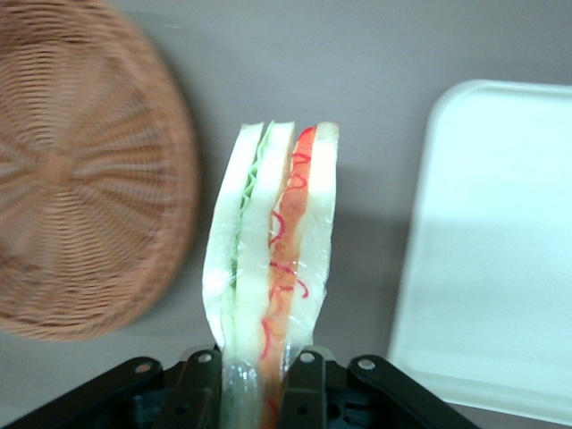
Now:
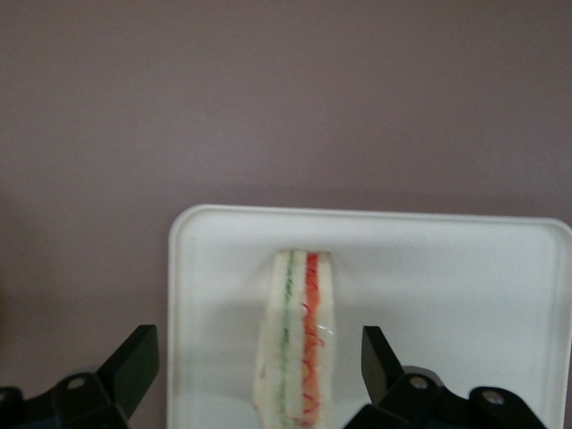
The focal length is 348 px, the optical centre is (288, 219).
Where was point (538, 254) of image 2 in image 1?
out of view
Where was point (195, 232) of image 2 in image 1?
[457, 118]
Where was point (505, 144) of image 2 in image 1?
out of view
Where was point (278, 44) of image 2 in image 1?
out of view
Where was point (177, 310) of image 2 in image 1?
[421, 208]
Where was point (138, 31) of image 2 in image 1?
out of view
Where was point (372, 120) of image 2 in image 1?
out of view
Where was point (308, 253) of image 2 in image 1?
out of view
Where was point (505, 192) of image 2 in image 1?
out of view
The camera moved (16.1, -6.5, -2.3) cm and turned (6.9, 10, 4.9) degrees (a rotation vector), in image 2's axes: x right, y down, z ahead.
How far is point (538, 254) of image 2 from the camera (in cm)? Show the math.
In image 1: out of view, so can't triangulate
Estimated depth ≈ 32.8 cm
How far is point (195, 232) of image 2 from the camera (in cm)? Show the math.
In image 1: (457, 118)
Lens distortion: small
Corrected for the turn = (457, 118) rotated by (-6.9, -10, -4.9) degrees = (377, 157)
Shift in x = 377 - 195 = 182 px
Pixels from centre = 377 - 288 = 89 px
Depth = (focal length * move right - pixels from centre * move ahead) / shift = (348 * 16.1 - 89 * (-2.3)) / 182 = (5602.8 - (-204.7)) / 182 = 5807.5 / 182 = 31.9 cm
